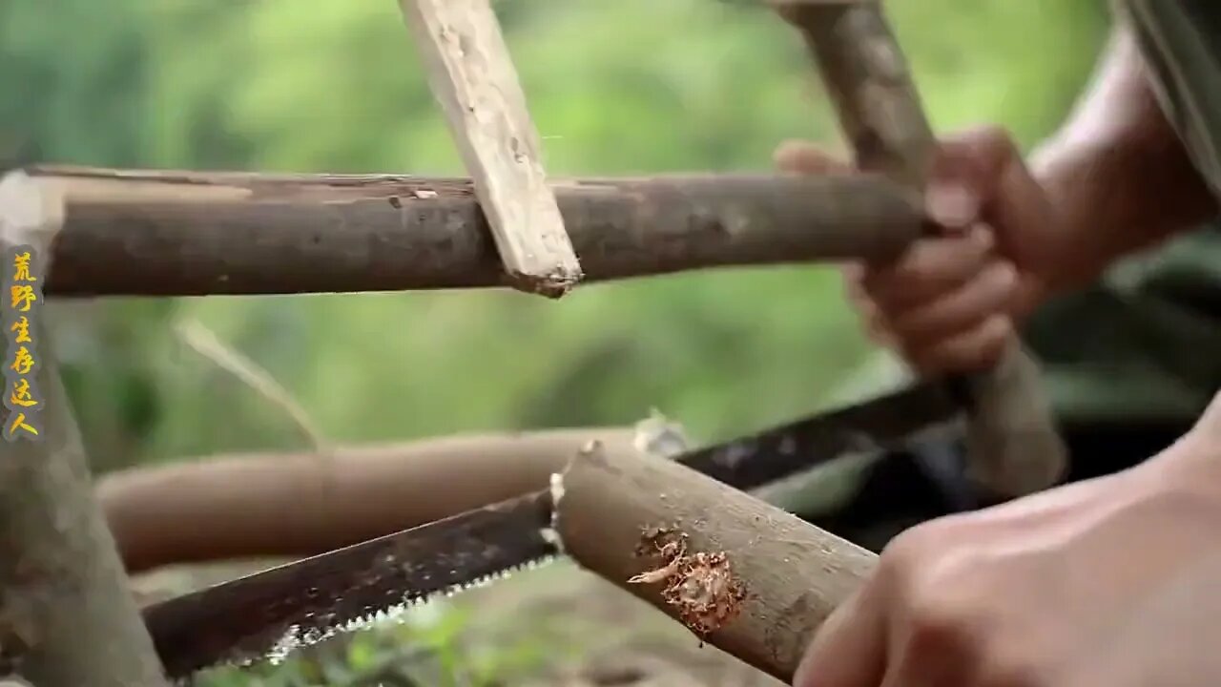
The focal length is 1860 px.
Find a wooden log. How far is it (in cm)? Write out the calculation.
Location: (440, 229)
Edges: (61, 235), (916, 217)
Span in the image = √((916 − 61)² + (235 − 217)²) = 855 px
Real span ≈ 31.1 cm
Distance = focal length × real span / span in the image = 1860 × 31.1 / 855 = 67.7 cm
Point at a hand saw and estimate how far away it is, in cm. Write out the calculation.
Location: (491, 543)
Edges: (155, 640), (955, 403)
Span in the image = √((955 − 155)² + (640 − 403)²) = 834 px
Real span ≈ 32.8 cm
Distance = focal length × real span / span in the image = 1860 × 32.8 / 834 = 73.2 cm
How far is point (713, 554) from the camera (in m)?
0.669
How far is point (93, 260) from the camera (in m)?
0.611
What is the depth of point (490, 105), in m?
0.696
